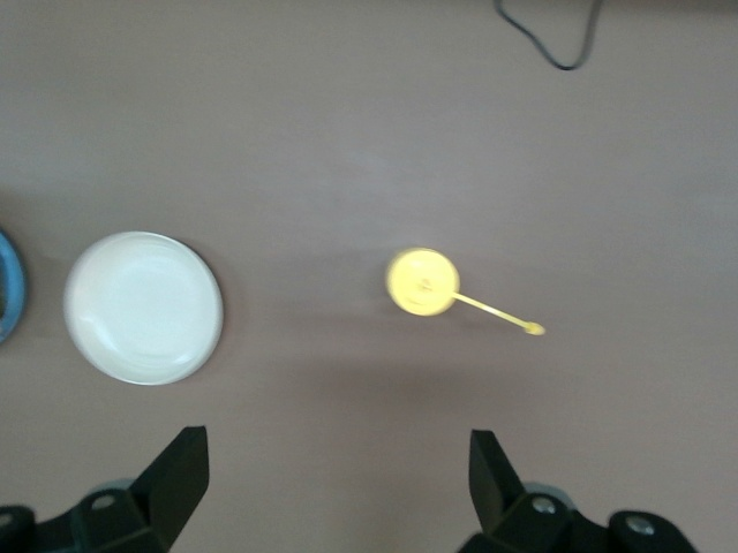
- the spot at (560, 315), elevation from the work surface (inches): 0.0
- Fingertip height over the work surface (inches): 16.6
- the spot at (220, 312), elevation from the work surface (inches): 0.7
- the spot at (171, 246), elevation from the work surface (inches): 0.6
